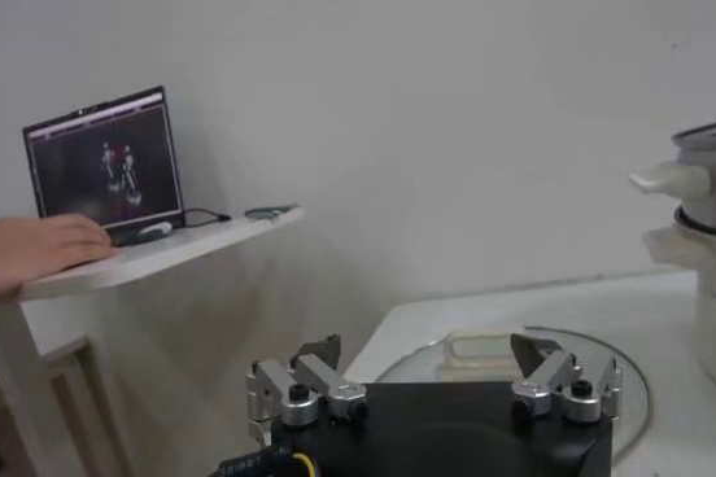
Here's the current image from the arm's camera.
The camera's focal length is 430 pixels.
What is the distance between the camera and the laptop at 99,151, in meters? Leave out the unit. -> 0.799
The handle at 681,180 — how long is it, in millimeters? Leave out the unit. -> 61
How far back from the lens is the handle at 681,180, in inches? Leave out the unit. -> 13.0
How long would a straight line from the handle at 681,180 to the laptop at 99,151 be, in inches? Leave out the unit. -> 36.7
